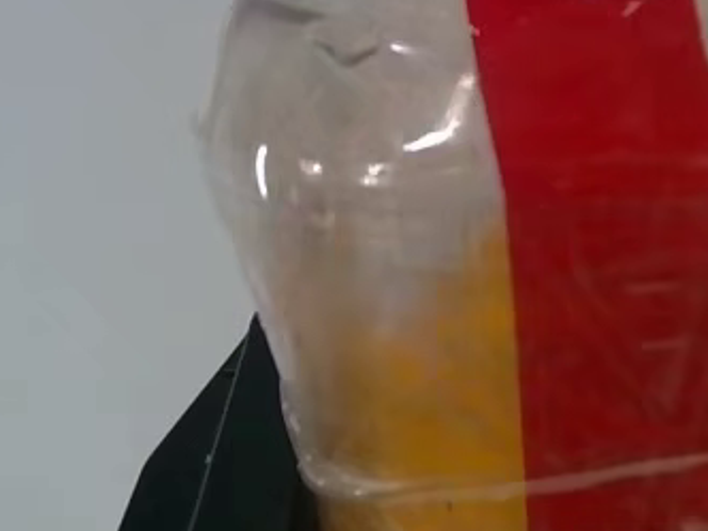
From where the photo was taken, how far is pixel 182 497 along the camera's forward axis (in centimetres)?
6.5

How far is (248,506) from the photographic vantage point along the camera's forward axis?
0.063 m

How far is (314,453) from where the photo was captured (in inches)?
2.60

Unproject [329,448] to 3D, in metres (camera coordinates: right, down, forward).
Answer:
(-0.002, 0.014, 0.065)

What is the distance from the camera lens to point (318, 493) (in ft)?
0.214

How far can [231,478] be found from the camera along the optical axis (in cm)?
6.5

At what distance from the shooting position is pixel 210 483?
0.065 m

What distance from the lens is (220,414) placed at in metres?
0.071

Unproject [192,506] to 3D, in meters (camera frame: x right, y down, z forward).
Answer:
(-0.012, 0.018, 0.064)

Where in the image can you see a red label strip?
[610, 250]

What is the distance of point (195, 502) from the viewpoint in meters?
0.065
